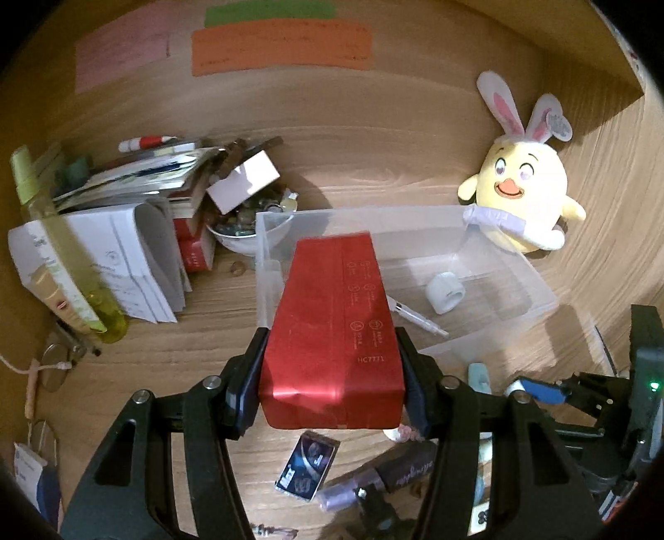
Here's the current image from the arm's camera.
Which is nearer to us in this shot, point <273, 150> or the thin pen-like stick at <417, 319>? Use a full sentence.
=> Comparing point <273, 150> and the thin pen-like stick at <417, 319>, the smaller distance from the camera belongs to the thin pen-like stick at <417, 319>.
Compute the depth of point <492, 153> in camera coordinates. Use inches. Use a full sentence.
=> Seen from the camera, point <492, 153> lies at a depth of 11.8 inches.
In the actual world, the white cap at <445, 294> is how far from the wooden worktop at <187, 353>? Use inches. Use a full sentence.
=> Measured in 3D, the distance from the white cap at <445, 294> to the wooden worktop at <187, 353> is 9.9 inches.
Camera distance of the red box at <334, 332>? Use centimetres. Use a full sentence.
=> The red box at <334, 332> lies at roughly 10.4 centimetres from the camera.
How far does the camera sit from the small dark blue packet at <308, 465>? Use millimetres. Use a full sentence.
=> The small dark blue packet at <308, 465> is at a depth of 139 millimetres.
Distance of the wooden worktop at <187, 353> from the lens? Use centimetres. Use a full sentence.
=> The distance between the lens and the wooden worktop at <187, 353> is 20.2 centimetres.
